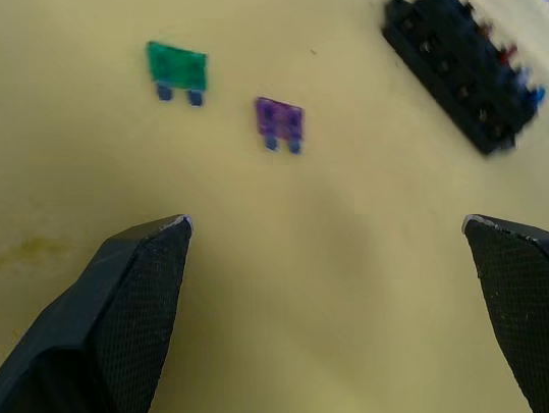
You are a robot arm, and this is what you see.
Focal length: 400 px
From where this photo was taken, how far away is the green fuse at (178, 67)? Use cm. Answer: 12.8 cm.
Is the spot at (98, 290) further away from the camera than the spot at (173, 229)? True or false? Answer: False.
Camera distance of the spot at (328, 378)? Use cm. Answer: 11.4 cm.
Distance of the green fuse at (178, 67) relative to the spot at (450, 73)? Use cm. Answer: 15.0 cm.
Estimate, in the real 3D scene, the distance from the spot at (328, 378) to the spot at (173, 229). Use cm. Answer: 6.3 cm.
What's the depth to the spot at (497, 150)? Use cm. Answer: 23.1 cm.
